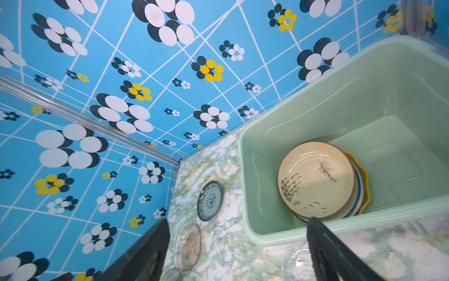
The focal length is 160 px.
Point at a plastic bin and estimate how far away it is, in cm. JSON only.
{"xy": [374, 108], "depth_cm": 36.7}
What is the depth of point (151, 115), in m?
0.77
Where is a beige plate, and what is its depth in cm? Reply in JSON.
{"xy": [317, 179], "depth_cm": 38.9}
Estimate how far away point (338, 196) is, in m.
0.34
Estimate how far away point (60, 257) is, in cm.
57.7
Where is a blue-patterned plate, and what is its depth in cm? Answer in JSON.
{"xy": [211, 194], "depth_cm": 67.8}
